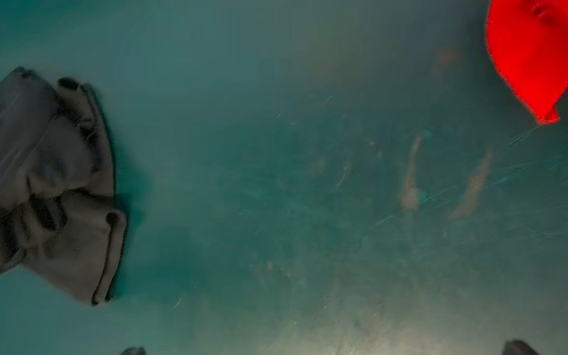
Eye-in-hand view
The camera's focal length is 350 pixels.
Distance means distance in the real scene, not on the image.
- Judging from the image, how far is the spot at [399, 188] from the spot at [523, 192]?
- approx. 8.5 cm
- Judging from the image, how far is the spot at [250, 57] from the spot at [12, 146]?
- approx. 26.3 cm
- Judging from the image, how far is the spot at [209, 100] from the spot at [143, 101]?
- approx. 9.1 cm
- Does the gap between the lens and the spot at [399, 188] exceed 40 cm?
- no
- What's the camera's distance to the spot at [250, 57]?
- approx. 34.9 cm
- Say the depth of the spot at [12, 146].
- approx. 38.6 cm
